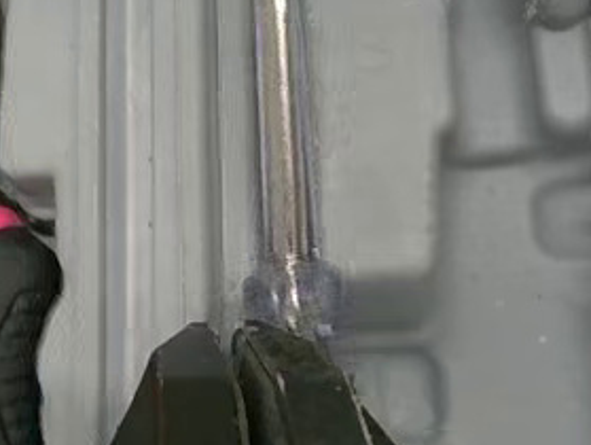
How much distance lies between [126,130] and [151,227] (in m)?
0.015

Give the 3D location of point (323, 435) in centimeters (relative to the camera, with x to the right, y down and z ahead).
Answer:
(0.2, 1.8, 7.1)

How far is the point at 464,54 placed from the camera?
0.407ft

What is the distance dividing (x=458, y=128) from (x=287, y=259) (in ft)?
0.103

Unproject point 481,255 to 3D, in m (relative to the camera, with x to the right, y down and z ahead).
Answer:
(0.025, 0.005, 0.118)

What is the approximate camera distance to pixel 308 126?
117mm

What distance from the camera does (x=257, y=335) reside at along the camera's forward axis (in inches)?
3.62

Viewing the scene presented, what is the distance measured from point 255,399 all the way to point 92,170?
2.02 inches

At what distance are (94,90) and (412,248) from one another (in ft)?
0.166

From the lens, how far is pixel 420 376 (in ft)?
0.376

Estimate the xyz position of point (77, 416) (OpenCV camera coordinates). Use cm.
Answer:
(-3.0, 2.7, 11.0)

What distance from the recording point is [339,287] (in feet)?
0.367

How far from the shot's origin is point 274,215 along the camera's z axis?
4.45 inches

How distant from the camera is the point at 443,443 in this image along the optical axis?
11.3 cm

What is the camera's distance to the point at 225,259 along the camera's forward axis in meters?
0.114

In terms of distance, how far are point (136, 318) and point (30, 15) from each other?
0.052m

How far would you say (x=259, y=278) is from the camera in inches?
4.38

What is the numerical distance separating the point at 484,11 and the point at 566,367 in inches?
2.00
